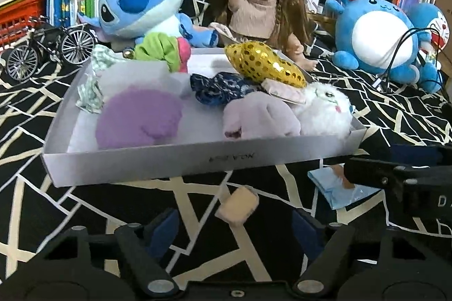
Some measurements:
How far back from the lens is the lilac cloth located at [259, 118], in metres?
Roughly 0.217 m from the viewpoint.
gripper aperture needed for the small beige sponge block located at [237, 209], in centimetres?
About 2.0 cm, judging by the image.
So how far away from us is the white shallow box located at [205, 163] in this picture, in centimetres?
Around 20.4 cm.
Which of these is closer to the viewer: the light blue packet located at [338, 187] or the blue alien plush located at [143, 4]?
the light blue packet
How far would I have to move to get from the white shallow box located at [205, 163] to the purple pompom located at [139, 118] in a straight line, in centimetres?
approx 6.6 cm
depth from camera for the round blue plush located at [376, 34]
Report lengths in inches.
Close to 17.2 in.
